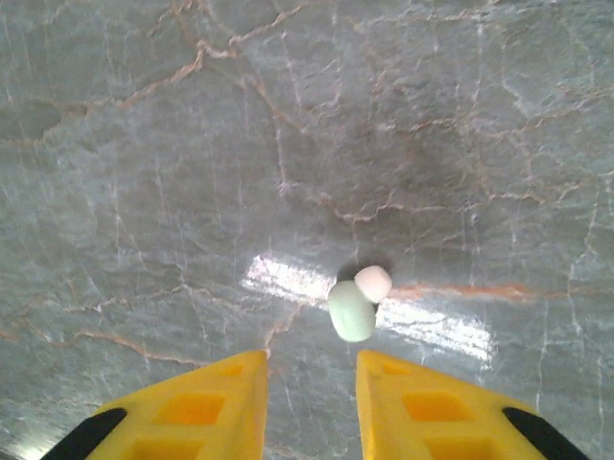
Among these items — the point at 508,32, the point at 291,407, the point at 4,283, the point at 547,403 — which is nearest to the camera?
the point at 508,32

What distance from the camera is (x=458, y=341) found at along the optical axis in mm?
132

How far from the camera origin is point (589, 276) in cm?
11.5

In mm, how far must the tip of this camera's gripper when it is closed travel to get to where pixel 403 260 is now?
53

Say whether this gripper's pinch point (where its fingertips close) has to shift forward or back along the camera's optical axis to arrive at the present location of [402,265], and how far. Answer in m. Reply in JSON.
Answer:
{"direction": "forward", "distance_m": 0.036}

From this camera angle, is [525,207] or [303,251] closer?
[525,207]

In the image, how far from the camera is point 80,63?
0.457 feet

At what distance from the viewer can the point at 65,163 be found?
0.153 meters

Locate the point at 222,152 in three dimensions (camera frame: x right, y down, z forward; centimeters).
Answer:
(-3.2, -2.7, 13.5)

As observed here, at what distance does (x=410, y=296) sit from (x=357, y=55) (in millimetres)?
82

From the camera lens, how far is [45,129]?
15.1 centimetres

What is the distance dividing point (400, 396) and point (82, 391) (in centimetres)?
18.7

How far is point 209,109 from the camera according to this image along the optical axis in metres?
0.131

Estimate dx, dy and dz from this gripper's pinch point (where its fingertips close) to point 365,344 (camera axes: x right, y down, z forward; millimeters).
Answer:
(20, 9, 48)

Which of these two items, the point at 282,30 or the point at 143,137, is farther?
the point at 143,137

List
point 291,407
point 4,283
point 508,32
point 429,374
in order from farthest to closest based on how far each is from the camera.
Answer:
point 4,283 → point 291,407 → point 508,32 → point 429,374

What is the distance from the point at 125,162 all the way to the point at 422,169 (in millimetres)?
112

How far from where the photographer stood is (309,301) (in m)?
0.142

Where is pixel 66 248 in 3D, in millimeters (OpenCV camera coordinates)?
(-109, 10, 165)

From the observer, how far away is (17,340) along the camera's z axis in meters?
0.190

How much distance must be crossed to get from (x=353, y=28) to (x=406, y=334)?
0.104m

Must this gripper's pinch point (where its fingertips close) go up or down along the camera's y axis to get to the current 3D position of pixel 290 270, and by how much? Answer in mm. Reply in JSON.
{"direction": "up", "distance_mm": 19}

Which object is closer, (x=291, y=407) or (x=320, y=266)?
(x=320, y=266)

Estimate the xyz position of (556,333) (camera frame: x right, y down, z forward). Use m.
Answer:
(0.081, 0.035, 0.122)

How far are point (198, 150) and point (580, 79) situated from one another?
0.398 ft

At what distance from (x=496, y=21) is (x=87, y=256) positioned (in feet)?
0.577

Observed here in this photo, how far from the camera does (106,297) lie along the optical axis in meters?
0.167
